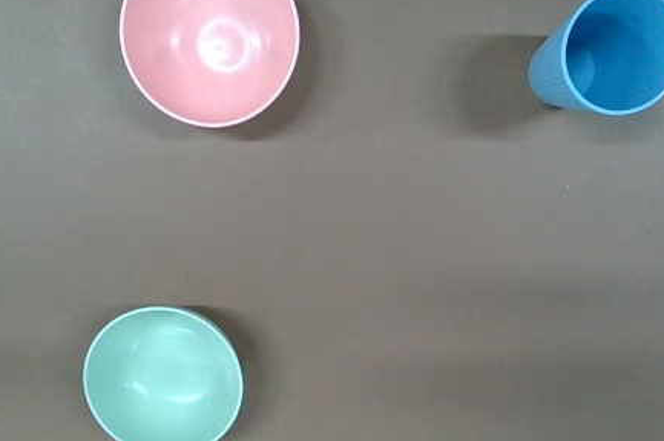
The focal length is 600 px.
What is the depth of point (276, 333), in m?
0.55
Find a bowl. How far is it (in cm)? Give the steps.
Location: (210, 32)
Edge pixels: (120, 32), (298, 32)
Span in the image = 298 - 120 = 178 px
True span ≈ 13.5 cm
Depth = focal length · true span / span in the image = 600 · 13.5 / 178 = 45.5 cm
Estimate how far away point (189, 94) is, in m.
0.48
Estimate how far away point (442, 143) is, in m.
0.51
